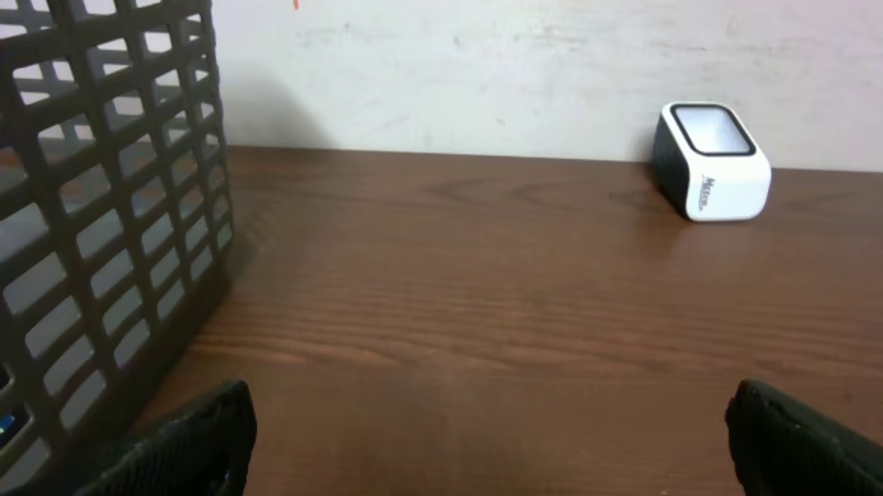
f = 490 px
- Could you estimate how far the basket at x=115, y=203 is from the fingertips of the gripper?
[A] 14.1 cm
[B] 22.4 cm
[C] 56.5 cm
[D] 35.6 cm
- B
